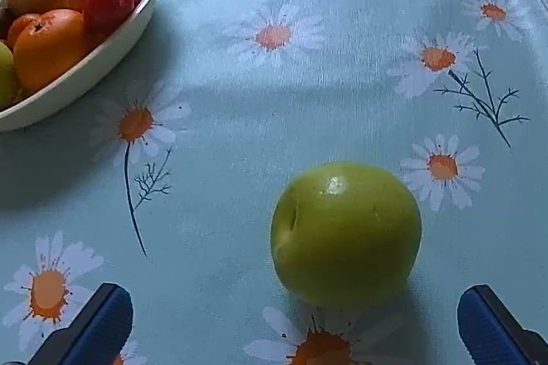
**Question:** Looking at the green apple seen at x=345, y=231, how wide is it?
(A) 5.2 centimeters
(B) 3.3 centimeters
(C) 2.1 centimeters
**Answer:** A

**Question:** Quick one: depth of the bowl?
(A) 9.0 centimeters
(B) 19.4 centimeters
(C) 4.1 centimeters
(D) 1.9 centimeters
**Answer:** B

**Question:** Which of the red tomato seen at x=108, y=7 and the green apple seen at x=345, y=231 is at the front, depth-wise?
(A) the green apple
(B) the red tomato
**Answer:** A

